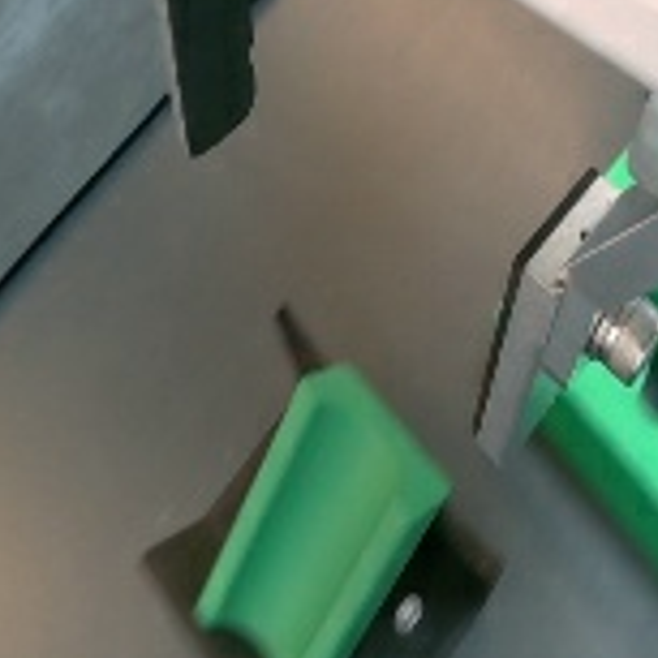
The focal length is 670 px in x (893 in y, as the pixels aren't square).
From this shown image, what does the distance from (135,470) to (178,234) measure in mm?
106

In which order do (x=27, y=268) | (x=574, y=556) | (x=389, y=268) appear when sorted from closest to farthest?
1. (x=574, y=556)
2. (x=389, y=268)
3. (x=27, y=268)

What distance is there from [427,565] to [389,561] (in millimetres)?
77

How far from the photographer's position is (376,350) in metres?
0.353

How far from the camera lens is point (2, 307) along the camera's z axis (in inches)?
15.50

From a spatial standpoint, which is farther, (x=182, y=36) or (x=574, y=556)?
(x=574, y=556)

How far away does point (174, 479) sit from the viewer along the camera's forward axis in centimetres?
34.7

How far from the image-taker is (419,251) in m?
0.366

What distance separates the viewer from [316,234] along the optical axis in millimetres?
378

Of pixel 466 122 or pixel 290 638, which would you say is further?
pixel 466 122

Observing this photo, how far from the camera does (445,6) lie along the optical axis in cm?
41.1

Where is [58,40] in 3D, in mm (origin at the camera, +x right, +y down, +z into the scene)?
(-156, -124, 388)

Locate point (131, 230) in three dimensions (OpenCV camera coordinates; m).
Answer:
(-0.117, -0.044, 0.397)

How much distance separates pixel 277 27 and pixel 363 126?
0.080 meters

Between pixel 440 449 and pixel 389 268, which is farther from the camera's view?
pixel 389 268

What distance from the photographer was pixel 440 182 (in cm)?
37.6

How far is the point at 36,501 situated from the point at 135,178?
15.3 centimetres

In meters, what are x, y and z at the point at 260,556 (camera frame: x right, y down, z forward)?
(-0.029, 0.073, 0.280)

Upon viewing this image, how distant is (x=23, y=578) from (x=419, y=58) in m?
0.311

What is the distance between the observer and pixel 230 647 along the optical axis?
0.290m

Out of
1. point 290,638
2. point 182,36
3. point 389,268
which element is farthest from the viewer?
point 389,268

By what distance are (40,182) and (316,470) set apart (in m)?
0.233

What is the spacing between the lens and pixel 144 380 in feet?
1.203
